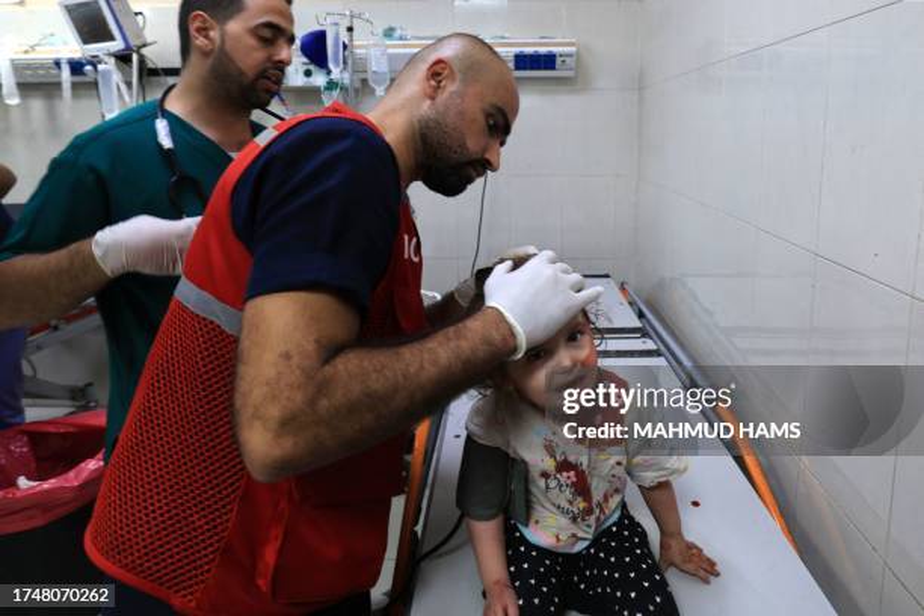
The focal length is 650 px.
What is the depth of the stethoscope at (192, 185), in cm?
128.8
